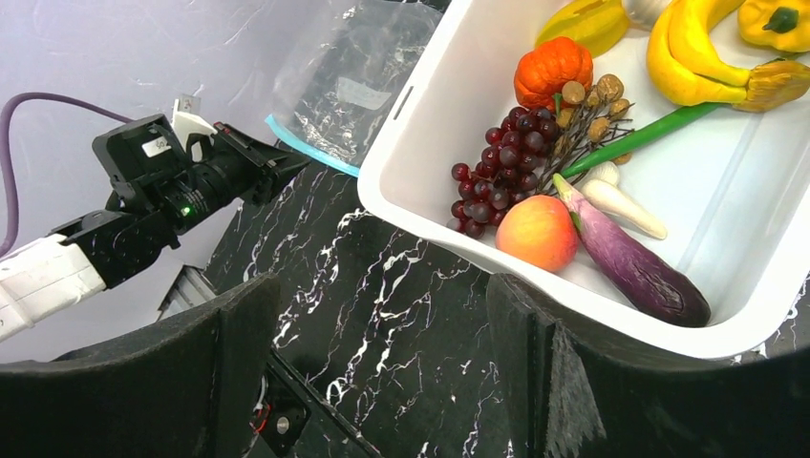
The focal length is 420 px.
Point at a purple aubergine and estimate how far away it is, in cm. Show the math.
Location: (659, 290)
Edge pixels: (608, 277), (637, 241)
Apparent span = sqrt((637 - 608)**2 + (277 - 241)**2) = 46 px
Actual span ~ 3.8 cm
Depth = focal length * actual span / apparent span = 420 * 3.8 / 46 = 34.7 cm
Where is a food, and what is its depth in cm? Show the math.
Location: (535, 236)
Edge pixels: (506, 215), (577, 245)
Apparent span = sqrt((577 - 506)**2 + (245 - 215)**2) = 77 px
Actual span ~ 6.7 cm
Depth = focal length * actual span / apparent span = 420 * 6.7 / 77 = 36.5 cm
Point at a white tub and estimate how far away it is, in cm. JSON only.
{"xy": [718, 178], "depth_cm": 36.2}
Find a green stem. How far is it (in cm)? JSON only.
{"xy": [684, 114], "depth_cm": 38.0}
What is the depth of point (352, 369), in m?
0.500
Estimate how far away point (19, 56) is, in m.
0.498
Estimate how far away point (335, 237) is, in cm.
58.6
